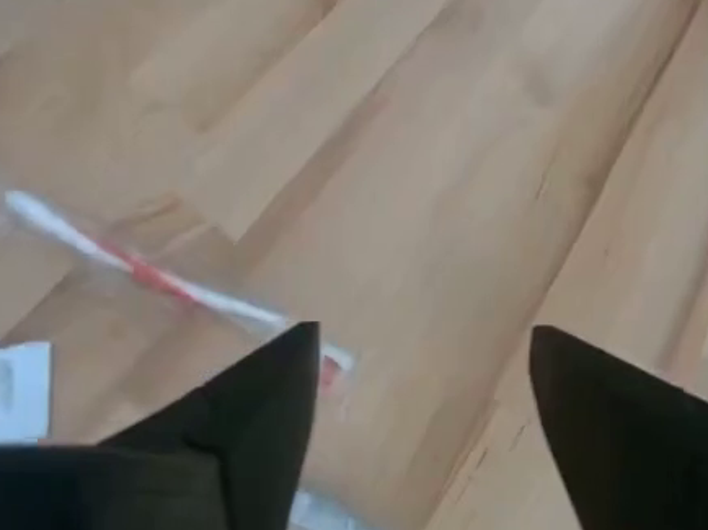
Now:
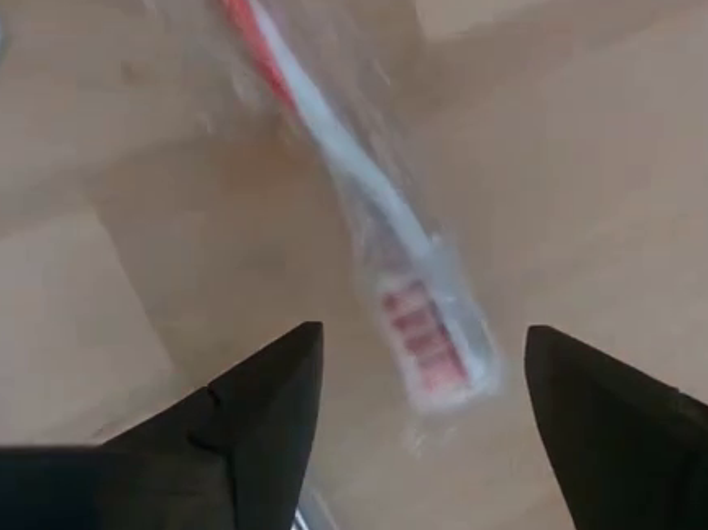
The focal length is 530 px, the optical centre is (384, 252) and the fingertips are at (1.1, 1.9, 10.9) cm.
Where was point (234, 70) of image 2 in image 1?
[161, 300]
